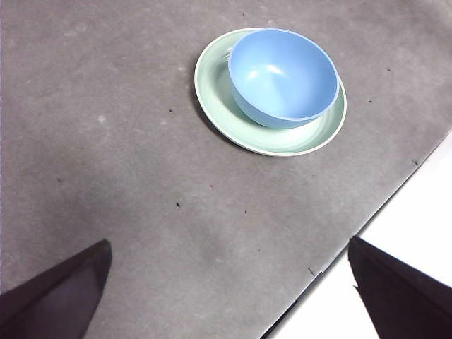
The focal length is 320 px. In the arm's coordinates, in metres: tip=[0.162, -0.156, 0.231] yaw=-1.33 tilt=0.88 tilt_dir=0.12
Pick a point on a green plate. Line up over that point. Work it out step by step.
Green plate: pixel (305, 139)
Spot straight below the gripper: (200, 309)
Error right in the image ≈ 0.124 m
Error up in the image ≈ 0.197 m
Image right, in the arm's axes = (cos(yaw), sin(yaw)) = (cos(-1.33), sin(-1.33)) = (0.238, -0.971)
Image up, in the arm's axes = (-sin(yaw), cos(yaw)) = (0.971, 0.238)
Move = error right × image right + error up × image up = 0.124 × (0.238, -0.971) + 0.197 × (0.971, 0.238) = (0.221, -0.074) m
Target = tip + move = (0.162, -0.156) + (0.221, -0.074) = (0.383, -0.230) m
Distance to move = √(0.221² + (-0.074)²) = 0.233 m
Lined up before the move (within 0.02 m)? 0.233 ≥ 0.02, so no
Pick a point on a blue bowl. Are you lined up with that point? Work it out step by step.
Blue bowl: pixel (284, 78)
Spot straight below the gripper: (200, 309)
Error right in the image ≈ 0.101 m
Error up in the image ≈ 0.288 m
Image right, in the arm's axes = (cos(yaw), sin(yaw)) = (cos(-1.33), sin(-1.33)) = (0.238, -0.971)
Image up, in the arm's axes = (-sin(yaw), cos(yaw)) = (0.971, 0.238)
Move = error right × image right + error up × image up = 0.101 × (0.238, -0.971) + 0.288 × (0.971, 0.238) = (0.304, -0.030) m
Target = tip + move = (0.162, -0.156) + (0.304, -0.030) = (0.466, -0.186) m
Distance to move = √(0.304² + (-0.030)²) = 0.305 m
Lined up (within 0.02 m)? 0.305 ≥ 0.02, so no
